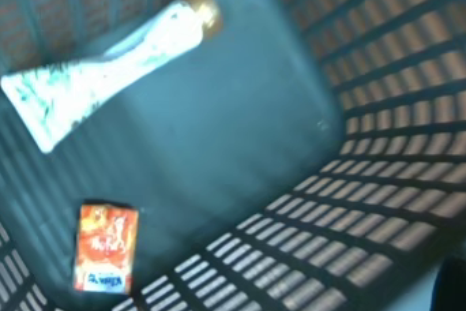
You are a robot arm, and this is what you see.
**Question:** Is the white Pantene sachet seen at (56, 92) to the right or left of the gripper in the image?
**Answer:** left

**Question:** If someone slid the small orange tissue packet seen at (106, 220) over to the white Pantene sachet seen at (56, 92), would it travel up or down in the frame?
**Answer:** up

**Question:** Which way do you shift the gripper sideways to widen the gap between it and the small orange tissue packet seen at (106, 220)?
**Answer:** right

